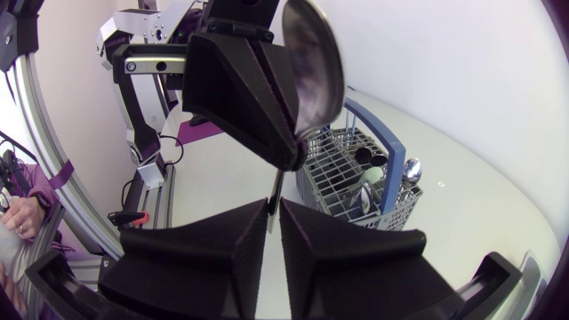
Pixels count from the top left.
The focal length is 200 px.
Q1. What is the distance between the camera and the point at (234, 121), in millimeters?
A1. ~98mm.

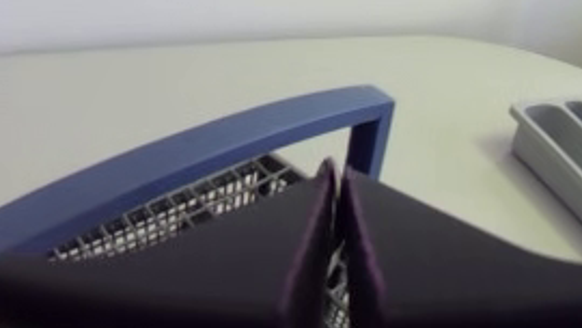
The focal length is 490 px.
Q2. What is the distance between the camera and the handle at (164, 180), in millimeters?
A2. ~144mm.

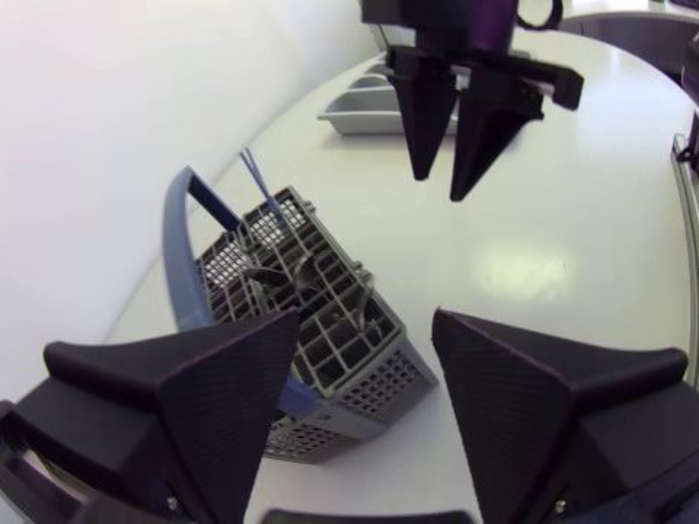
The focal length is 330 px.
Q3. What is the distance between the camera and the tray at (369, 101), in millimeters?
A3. ~569mm.

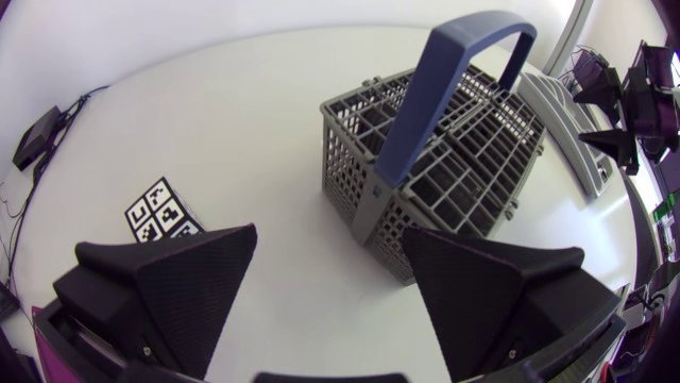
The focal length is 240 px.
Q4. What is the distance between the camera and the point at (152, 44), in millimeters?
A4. ~395mm.

